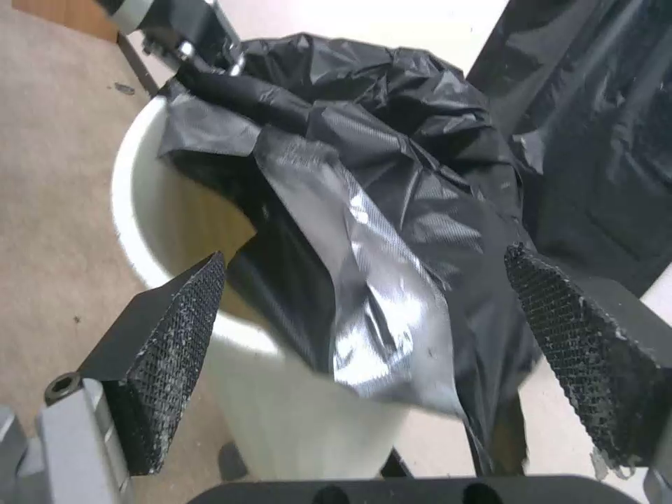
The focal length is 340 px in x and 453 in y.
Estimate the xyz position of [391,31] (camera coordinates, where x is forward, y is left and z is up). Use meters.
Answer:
(0.595, -0.097, 0.292)

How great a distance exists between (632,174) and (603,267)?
83 mm

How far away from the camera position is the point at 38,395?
46.0 centimetres

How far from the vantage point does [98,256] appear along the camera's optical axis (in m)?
0.65

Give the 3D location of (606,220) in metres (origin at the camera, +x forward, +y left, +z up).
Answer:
(0.383, -0.310, 0.026)

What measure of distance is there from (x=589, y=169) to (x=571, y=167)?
0.02m

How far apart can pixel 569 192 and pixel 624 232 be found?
6.8cm

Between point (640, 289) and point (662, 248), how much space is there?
40mm

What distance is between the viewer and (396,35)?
58.8cm

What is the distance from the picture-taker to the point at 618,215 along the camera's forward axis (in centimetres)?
37.8

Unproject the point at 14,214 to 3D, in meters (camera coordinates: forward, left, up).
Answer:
(0.616, 0.597, 0.050)

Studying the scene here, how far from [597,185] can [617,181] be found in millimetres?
19

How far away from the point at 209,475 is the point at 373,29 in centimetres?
62.8

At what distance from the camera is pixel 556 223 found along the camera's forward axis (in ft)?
1.31

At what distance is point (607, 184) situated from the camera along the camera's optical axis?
37.5 centimetres

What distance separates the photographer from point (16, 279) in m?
0.55

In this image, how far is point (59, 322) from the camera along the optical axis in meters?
0.54

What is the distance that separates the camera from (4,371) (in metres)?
0.46
